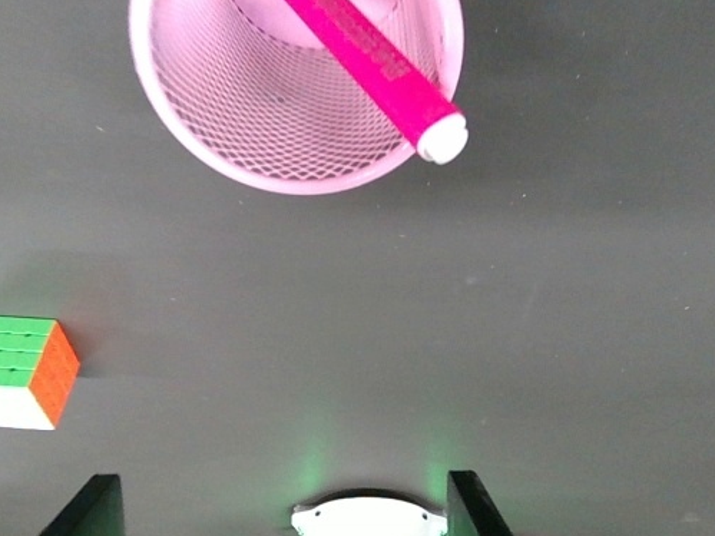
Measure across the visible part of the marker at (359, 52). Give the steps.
Physical span ≈ 1.4 cm
Opposite edges: (344, 66), (382, 33)
Span in the image = √((382 − 344)² + (66 − 33)²) = 50 px
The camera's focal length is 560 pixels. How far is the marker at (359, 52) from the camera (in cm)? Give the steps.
Distance from the camera = focal length × physical span / span in the image = 560 × 1.4 / 50 = 15.7 cm
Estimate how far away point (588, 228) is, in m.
0.316
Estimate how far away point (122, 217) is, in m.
0.327
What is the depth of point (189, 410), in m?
0.500
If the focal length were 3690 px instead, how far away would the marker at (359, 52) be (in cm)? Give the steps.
Distance from the camera = focal length × physical span / span in the image = 3690 × 1.4 / 50 = 103.3 cm
